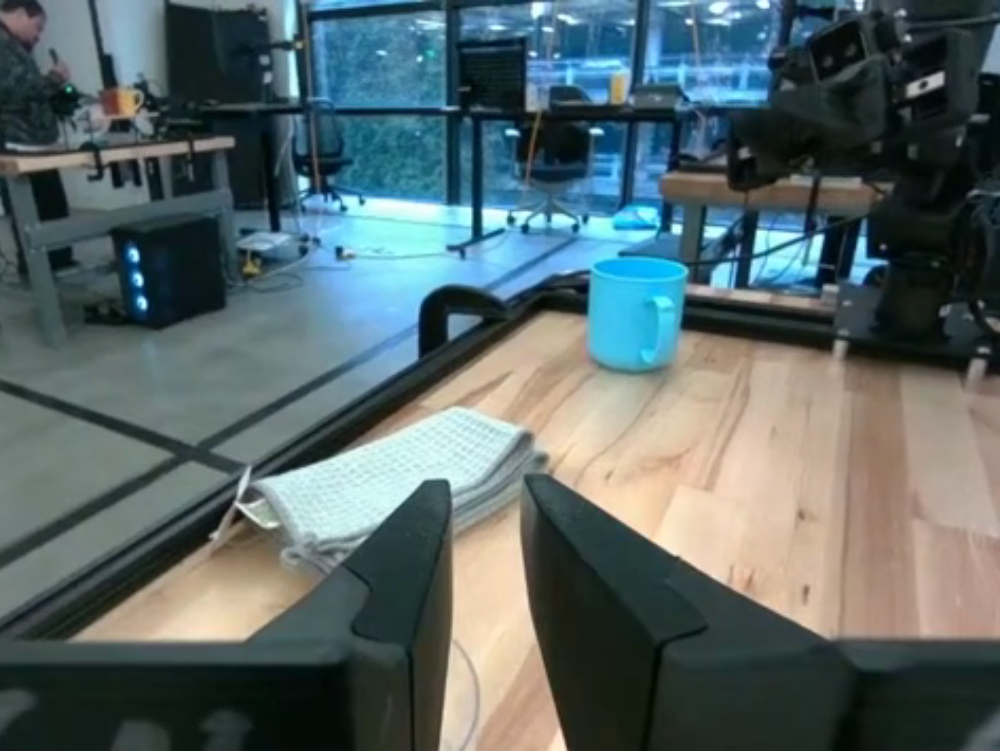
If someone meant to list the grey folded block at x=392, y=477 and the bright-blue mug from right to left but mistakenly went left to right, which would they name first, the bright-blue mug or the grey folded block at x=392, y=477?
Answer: the grey folded block
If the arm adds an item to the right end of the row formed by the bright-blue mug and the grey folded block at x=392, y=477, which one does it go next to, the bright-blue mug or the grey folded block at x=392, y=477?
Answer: the bright-blue mug
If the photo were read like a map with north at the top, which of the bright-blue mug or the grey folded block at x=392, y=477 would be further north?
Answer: the bright-blue mug
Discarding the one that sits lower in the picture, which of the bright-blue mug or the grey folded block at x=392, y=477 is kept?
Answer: the bright-blue mug
